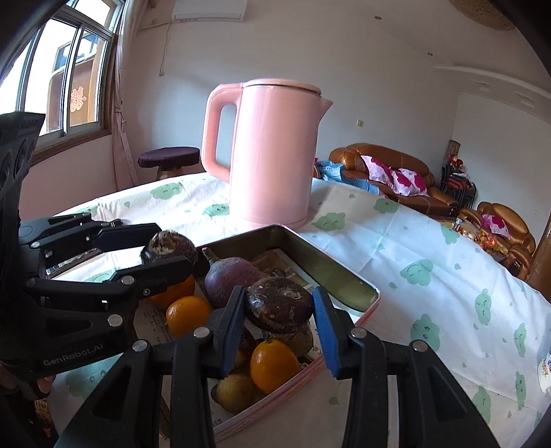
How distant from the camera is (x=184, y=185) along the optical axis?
394 mm

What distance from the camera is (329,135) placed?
2432 millimetres

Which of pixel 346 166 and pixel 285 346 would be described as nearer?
pixel 285 346

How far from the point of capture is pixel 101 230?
0.111 meters

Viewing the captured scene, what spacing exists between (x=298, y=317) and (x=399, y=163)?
317.9 cm

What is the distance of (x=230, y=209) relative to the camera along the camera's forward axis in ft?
1.171

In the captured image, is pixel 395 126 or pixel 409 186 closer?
pixel 409 186

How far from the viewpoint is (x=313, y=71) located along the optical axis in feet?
6.336

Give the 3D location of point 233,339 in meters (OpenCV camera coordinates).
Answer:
(-0.019, 0.044, 0.083)

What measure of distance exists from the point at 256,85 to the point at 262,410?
0.340m

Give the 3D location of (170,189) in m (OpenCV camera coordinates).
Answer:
(-0.212, -0.096, 0.374)

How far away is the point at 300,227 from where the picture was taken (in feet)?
1.161

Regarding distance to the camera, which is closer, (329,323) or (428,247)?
(329,323)

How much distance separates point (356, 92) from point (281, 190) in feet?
9.295

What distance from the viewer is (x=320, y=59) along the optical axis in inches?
73.12

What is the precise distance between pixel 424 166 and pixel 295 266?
3.678 meters

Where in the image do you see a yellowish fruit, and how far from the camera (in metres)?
(236, 393), 0.105 metres

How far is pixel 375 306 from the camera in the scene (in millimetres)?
162
